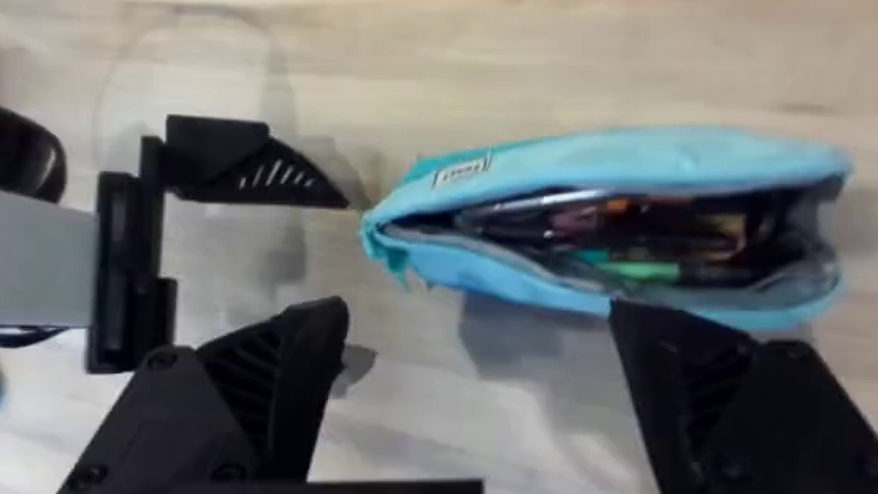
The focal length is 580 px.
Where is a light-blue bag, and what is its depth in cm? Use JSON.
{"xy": [677, 162], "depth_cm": 24.3}
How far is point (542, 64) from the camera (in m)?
0.346
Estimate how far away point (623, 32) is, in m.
0.332
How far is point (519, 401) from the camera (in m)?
0.354
